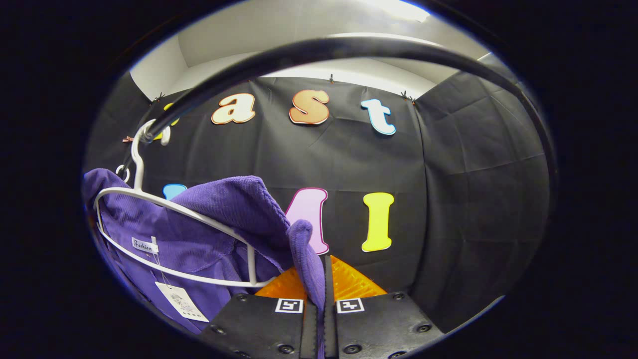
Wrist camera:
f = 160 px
Query: What's the camera depth reading for the spot at (288, 79)?
Result: 0.739m.
Query: Please tell me the depth of the spot at (188, 181) as seen from the camera.
Result: 0.509m.
Query: From the camera's point of view, is the spot at (351, 139) or the spot at (342, 67) farther away?
Result: The spot at (342, 67).
Query: How far is the spot at (252, 135) from me, looking through this camera?
Result: 0.623m.
Query: How far does the spot at (434, 264) sit from the spot at (342, 67)?
Result: 1.794m.
Query: What's the range from the camera to the spot at (433, 209)?
Result: 0.714m.
Query: At what distance from the camera does the spot at (434, 264) appear?
Result: 0.611m.
